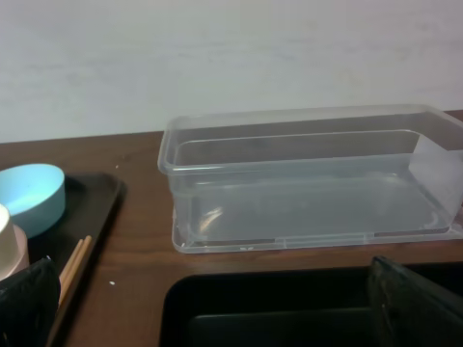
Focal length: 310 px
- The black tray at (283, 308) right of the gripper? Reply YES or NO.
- YES.
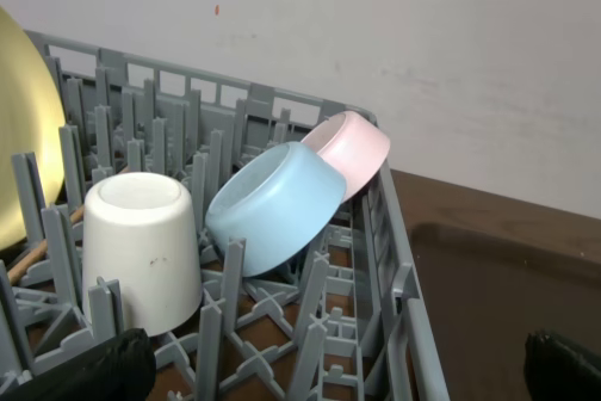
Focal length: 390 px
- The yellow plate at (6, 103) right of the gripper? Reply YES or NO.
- NO.
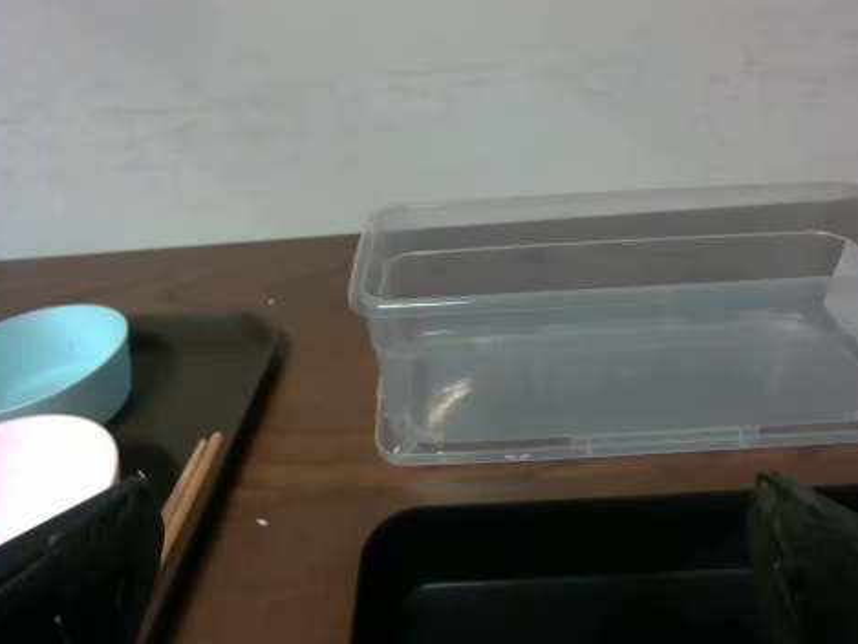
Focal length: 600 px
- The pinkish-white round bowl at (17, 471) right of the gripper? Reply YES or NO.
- NO.
